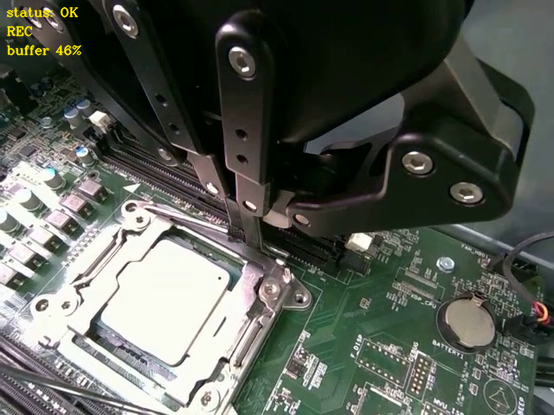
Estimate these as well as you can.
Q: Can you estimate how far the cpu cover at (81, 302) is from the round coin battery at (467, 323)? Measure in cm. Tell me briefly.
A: About 15.9 cm, straight-line.
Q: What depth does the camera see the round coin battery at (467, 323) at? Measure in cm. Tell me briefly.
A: Roughly 13.9 cm.
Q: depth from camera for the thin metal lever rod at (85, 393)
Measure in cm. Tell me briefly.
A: That's 12.5 cm.
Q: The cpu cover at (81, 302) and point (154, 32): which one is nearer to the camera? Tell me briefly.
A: Point (154, 32) is in front.
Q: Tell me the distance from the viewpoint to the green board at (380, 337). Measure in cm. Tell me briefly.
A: That's 14.1 cm.
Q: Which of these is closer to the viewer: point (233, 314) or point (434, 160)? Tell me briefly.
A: It looks like point (434, 160) is nearer.
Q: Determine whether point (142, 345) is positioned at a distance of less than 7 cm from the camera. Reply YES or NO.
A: NO.
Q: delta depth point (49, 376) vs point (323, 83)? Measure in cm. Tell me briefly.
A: 5.9 cm more distance.
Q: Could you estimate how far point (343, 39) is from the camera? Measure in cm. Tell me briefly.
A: Approximately 6.0 cm.
